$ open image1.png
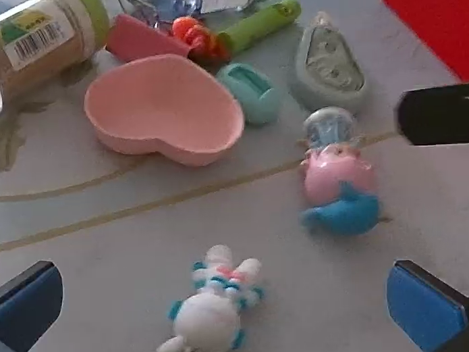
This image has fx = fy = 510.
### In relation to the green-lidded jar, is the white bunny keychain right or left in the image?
right

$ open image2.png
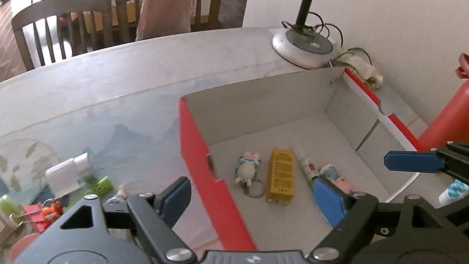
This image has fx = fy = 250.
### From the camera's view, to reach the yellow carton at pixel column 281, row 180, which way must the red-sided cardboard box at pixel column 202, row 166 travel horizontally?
right

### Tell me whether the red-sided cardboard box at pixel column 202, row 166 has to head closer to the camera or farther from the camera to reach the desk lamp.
farther

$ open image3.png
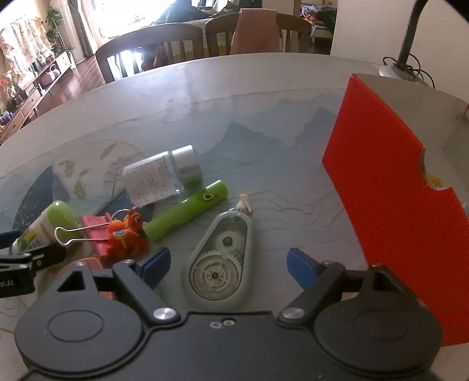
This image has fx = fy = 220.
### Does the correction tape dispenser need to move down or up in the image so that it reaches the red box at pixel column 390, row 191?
up

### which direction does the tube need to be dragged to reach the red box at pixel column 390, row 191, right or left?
right

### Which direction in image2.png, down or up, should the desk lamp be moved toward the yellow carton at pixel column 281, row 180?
down

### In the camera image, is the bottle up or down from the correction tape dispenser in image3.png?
up

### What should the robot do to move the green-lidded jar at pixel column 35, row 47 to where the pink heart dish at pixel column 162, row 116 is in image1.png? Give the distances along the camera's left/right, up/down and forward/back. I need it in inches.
right: 2.4 in, down: 1.3 in and forward: 0.9 in

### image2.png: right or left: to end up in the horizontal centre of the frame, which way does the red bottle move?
left

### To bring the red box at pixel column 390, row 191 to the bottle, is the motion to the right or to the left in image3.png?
left

